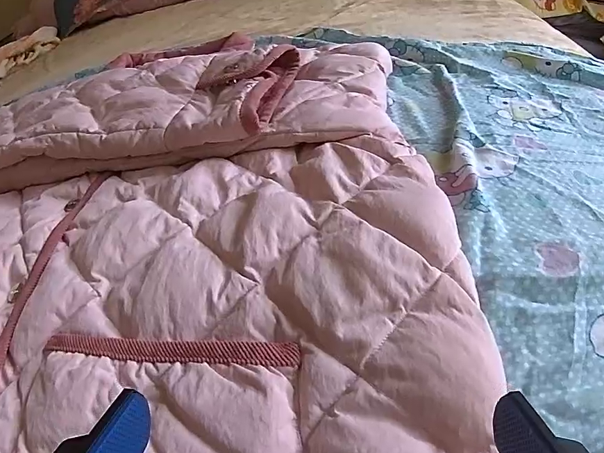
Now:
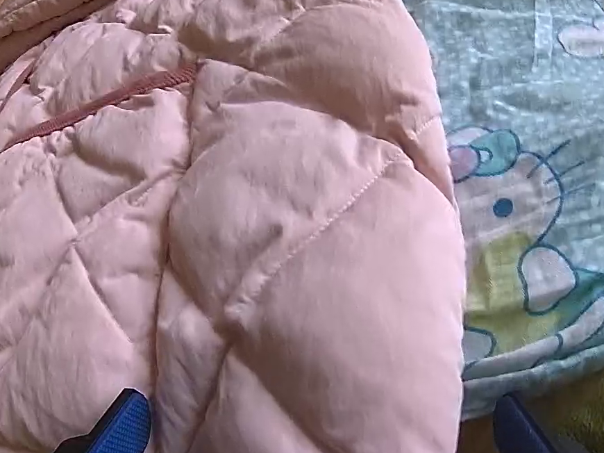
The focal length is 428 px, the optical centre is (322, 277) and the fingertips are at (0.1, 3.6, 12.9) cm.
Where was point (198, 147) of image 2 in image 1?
out of view
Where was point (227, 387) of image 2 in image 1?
out of view
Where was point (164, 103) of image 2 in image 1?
[276, 392]
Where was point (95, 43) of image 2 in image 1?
[161, 247]
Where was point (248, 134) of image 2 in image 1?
out of view
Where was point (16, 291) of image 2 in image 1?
out of view
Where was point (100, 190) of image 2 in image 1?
out of view
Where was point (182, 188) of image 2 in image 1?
out of view
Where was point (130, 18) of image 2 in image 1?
[196, 221]
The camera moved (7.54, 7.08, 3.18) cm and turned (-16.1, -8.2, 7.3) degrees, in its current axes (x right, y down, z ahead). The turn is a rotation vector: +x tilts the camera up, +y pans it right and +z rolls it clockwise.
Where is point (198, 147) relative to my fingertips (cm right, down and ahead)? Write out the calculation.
Same point in image 1: out of view, so can't triangulate
Depth ≈ 14.4 cm
Right of the camera ≈ -4.4 cm
Down from the camera ≈ -4.7 cm
Offset = (right, down, depth) - fingertips = (-4.4, -4.7, 14.4) - (0.1, 3.6, 12.9) = (-4.5, -8.3, 1.5) cm
Is that point where the fingertips would close? no
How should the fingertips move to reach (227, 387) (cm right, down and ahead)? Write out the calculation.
Same point in image 1: out of view, so can't triangulate
Depth ≈ 10.0 cm
Right of the camera ≈ -2.3 cm
Down from the camera ≈ 2.7 cm
Offset = (right, down, depth) - fingertips = (-2.3, 2.7, 10.0) - (0.1, 3.6, 12.9) = (-2.4, -0.9, -2.9) cm
Is that point where the fingertips would close? maybe
